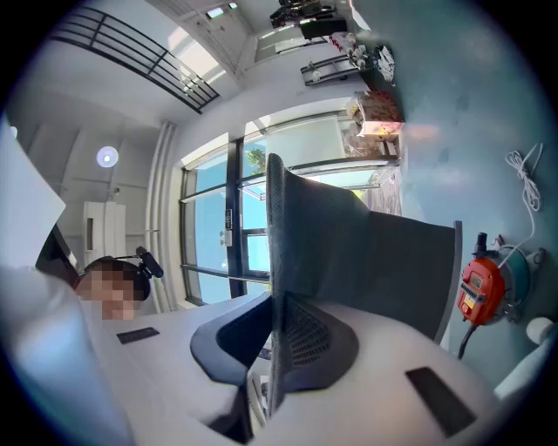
> Tell me whether the point at (231,241) is closer to the camera than the point at (183,251).
yep
> Quick one: depth of the point at (239,206)?
2.21 metres
> If you measured straight from the point at (200,163) to the point at (183,251) with a ruler, what would you get?
2.09 metres
